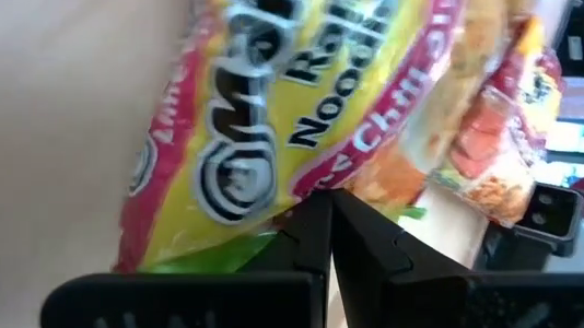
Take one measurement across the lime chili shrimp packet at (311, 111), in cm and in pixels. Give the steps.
Real span ≈ 6.0 cm
Edge pixels: (177, 70), (390, 135)
Apparent span = √((390 - 177)² + (135 - 70)²) = 223 px
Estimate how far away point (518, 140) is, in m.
0.19
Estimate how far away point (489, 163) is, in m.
0.18
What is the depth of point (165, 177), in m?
0.08
